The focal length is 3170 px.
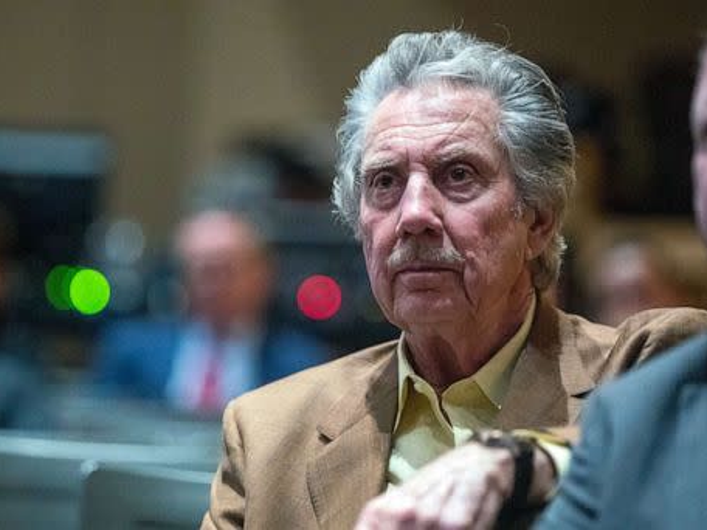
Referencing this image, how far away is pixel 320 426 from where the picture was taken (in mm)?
4258

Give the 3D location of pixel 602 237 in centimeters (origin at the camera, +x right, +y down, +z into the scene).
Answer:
(109, -12, 1391)

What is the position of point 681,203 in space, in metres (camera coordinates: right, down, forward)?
(1.55, -0.29, 15.01)

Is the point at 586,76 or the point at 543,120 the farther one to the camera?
the point at 586,76

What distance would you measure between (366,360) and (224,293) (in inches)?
240

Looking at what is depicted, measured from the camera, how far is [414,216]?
13.6 ft

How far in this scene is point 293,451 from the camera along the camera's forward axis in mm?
4225

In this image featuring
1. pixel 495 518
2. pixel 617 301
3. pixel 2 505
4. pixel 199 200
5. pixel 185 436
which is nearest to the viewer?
pixel 495 518

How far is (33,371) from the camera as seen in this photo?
8.81 meters

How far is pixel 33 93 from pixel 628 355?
1346cm

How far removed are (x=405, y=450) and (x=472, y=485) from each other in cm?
113

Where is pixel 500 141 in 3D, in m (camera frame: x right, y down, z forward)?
(0.20, -0.16, 4.24)

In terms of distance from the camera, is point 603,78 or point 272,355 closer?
point 272,355

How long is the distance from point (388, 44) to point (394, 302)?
22.4 inches

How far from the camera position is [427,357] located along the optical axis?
14.2 feet

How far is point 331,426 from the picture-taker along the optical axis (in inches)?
167

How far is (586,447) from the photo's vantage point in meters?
2.84

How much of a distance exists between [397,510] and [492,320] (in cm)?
123

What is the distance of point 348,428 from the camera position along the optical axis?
13.8 feet

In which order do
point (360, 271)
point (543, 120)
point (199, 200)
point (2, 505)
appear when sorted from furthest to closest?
point (199, 200)
point (360, 271)
point (2, 505)
point (543, 120)

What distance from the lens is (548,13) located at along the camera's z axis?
16.5 meters

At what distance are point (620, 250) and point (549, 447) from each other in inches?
272

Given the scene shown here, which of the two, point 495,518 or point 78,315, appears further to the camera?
point 78,315
